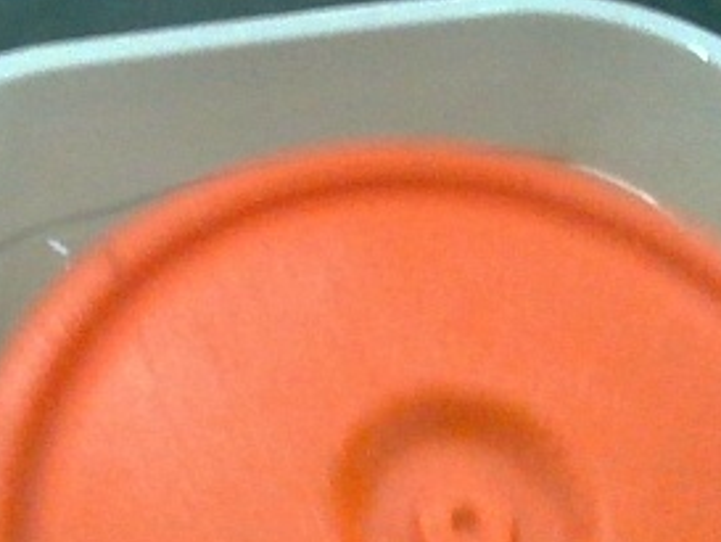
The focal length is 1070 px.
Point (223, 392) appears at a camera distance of 6.7 centimeters.
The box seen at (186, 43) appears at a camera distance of 26.5 centimeters.
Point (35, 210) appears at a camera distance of 27.4 centimeters.
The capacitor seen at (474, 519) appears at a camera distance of 7.0 centimeters.
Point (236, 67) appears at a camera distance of 27.3 centimeters.
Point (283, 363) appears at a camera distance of 6.7 centimeters.
